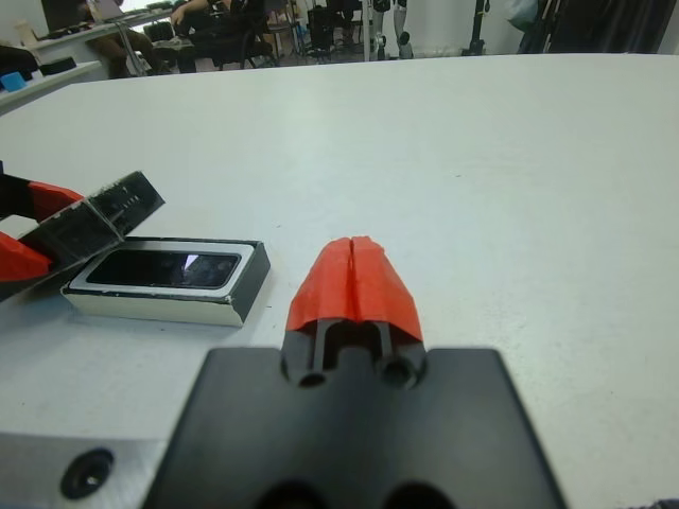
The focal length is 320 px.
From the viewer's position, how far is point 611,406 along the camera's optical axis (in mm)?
121

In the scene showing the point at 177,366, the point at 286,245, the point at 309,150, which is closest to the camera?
the point at 177,366

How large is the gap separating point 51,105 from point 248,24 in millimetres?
2218

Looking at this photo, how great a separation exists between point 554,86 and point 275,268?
429mm

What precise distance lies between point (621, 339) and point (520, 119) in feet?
0.89

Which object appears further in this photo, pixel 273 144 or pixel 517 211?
pixel 273 144

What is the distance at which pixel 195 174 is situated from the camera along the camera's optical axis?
0.31 metres

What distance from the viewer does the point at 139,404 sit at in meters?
0.14

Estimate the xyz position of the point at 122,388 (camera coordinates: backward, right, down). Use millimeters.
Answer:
(-148, -107, 54)

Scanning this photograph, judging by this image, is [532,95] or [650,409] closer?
[650,409]

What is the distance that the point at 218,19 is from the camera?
2.17 metres

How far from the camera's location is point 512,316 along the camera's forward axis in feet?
0.51

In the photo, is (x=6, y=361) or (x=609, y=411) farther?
(x=6, y=361)

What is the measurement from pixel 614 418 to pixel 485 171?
0.652 ft

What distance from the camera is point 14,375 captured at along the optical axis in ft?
0.52

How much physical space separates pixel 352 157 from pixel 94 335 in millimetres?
240

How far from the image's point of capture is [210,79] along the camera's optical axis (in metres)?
0.61

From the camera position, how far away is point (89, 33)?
6.521ft

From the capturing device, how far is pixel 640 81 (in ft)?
1.27

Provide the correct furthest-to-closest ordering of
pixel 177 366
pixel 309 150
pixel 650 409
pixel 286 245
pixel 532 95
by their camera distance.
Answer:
pixel 532 95
pixel 309 150
pixel 286 245
pixel 177 366
pixel 650 409

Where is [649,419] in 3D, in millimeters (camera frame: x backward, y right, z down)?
(-116, 113, 55)

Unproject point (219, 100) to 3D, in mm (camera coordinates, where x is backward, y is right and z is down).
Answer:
(-493, -204, -273)

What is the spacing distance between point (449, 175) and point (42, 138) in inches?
22.85
